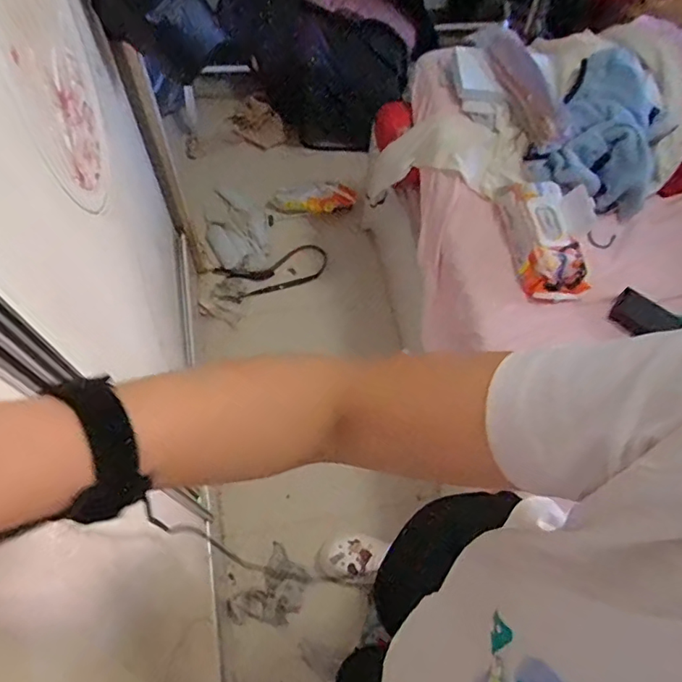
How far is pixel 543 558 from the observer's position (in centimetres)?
24.9

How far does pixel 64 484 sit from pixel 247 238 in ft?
5.265

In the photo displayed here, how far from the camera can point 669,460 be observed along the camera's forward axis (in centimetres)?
19.3

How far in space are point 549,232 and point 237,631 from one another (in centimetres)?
110.0

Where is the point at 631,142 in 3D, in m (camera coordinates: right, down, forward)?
(0.610, -0.416, 1.134)

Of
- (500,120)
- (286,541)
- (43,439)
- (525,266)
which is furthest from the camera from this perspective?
(286,541)

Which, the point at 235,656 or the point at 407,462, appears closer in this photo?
the point at 407,462

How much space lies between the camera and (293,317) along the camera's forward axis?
5.629 feet

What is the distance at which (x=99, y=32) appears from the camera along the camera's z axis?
0.909 m

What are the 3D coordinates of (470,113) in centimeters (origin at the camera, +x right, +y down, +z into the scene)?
(27.7, -48.5, 115.1)

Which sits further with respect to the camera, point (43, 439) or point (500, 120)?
point (500, 120)

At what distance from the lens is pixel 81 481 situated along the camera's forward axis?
21.9 centimetres

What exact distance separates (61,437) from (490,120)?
1.142m

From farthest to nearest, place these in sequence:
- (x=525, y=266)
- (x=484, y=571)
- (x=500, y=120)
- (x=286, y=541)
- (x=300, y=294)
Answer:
(x=300, y=294)
(x=286, y=541)
(x=500, y=120)
(x=525, y=266)
(x=484, y=571)

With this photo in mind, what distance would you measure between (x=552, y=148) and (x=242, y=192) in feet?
3.461

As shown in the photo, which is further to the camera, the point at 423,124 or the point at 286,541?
the point at 286,541

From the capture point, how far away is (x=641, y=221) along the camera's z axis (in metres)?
1.121

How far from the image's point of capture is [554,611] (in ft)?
0.775

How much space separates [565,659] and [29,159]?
1.991ft

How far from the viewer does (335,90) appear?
6.049 feet

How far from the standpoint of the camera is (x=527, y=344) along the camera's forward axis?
39.96 inches

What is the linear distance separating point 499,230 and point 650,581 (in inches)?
36.65

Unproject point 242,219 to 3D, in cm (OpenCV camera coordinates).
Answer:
(-32.9, -40.3, 179.6)
